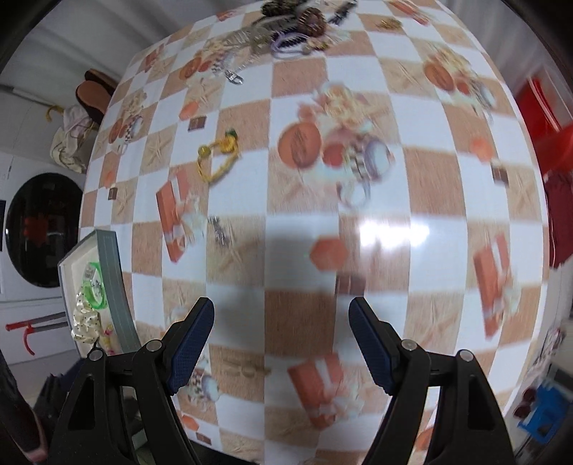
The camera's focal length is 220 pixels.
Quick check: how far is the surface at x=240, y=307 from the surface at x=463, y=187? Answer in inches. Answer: About 9.7 inches.
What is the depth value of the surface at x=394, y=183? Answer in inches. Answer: About 6.6 inches.
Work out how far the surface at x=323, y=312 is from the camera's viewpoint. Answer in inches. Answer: About 7.2 inches.
